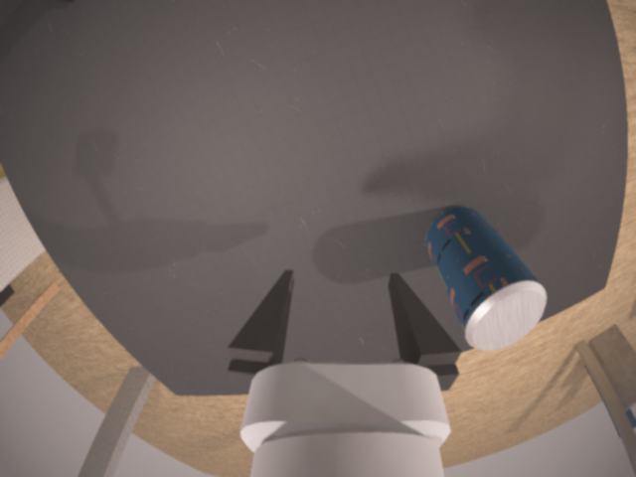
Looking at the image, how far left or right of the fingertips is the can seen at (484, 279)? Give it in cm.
right: 9.4 centimetres

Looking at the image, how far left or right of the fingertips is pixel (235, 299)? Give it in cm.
left: 11.8 centimetres

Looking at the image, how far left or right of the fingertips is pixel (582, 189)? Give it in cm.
right: 28.5 centimetres

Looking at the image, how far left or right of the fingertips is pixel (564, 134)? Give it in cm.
right: 23.1 centimetres

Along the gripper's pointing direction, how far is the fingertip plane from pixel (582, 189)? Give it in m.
about 0.100 metres

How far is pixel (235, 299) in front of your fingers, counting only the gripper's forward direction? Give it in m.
about 0.109 metres

